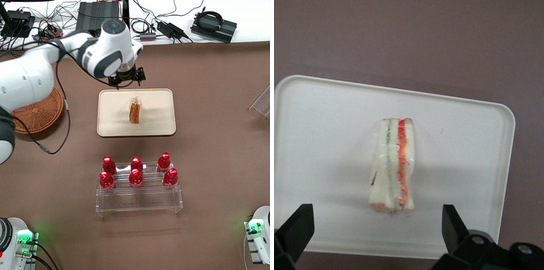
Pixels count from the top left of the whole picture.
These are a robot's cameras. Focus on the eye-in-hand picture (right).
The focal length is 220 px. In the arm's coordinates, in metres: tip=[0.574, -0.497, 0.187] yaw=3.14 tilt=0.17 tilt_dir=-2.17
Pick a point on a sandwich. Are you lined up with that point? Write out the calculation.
Sandwich: at (393, 166)
Where the gripper would land: (377, 172)
Gap right in the image: about 0.023 m
Gap up in the image: about 0.010 m
Image right, in the arm's axes = (cos(yaw), sin(yaw)) = (cos(3.14), sin(3.14)) = (-1.000, 0.002)
Image up, in the arm's axes = (-sin(yaw), cos(yaw)) = (-0.002, -1.000)
Move = gap right * image right + gap up * image up = 0.023 * (-1.000, 0.002) + 0.010 * (-0.002, -1.000) = (-0.023, -0.010) m
Target = tip + move = (0.574, -0.497) + (-0.023, -0.010) = (0.551, -0.507) m
Length of the move = sqrt((-0.023)^2 + (-0.010)^2) = 0.025 m
Lined up (within 0.02 m)? 0.025 >= 0.02, so no
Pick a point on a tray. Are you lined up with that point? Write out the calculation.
Tray: at (315, 146)
Where the gripper would land: (377, 172)
Gap right in the image: about -0.092 m
Gap up in the image: about 0.037 m
Image right, in the arm's axes = (cos(yaw), sin(yaw)) = (cos(3.14), sin(3.14)) = (-1.000, 0.002)
Image up, in the arm's axes = (-sin(yaw), cos(yaw)) = (-0.002, -1.000)
Move = gap right * image right + gap up * image up = -0.092 * (-1.000, 0.002) + 0.037 * (-0.002, -1.000) = (0.092, -0.037) m
Target = tip + move = (0.574, -0.497) + (0.092, -0.037) = (0.666, -0.534) m
Length of the move = sqrt(0.092^2 + (-0.037)^2) = 0.099 m
Lined up (within 0.02 m)? 0.099 >= 0.02, so no
